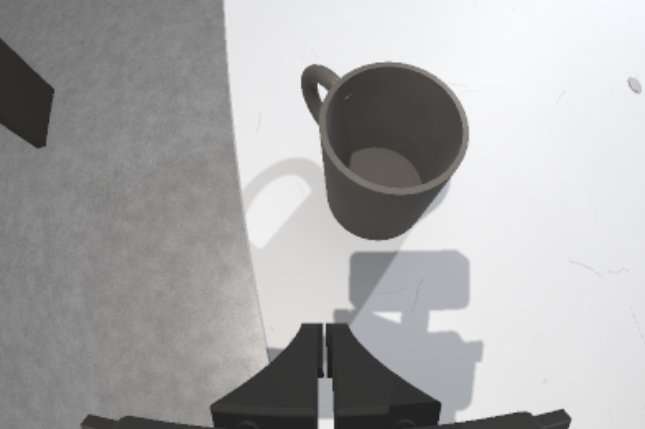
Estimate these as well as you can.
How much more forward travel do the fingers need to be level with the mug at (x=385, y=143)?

4.6 inches.

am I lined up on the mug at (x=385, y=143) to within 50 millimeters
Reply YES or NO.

NO.

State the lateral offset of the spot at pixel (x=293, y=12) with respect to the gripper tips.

1.1 inches left.

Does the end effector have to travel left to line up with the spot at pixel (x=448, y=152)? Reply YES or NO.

NO.

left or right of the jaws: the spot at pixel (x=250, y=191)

Left.

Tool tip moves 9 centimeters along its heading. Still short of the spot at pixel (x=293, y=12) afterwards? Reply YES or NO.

YES.

